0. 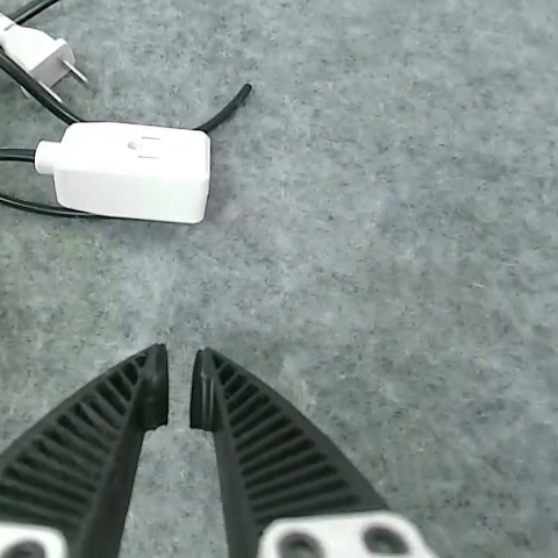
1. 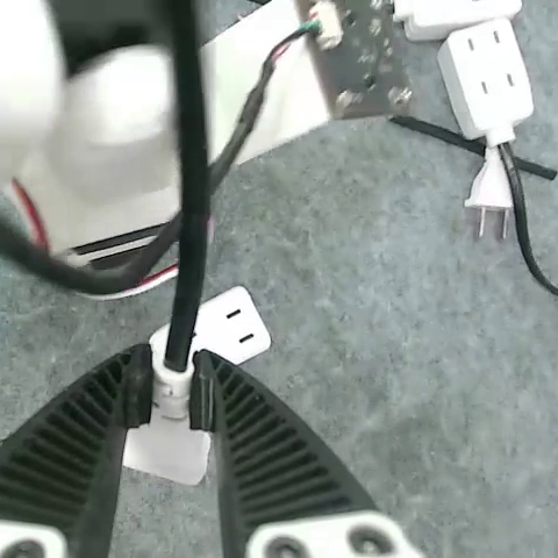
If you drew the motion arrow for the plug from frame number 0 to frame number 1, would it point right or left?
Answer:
right
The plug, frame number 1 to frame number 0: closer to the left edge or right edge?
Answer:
left edge
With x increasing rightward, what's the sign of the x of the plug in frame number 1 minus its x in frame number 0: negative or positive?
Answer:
positive
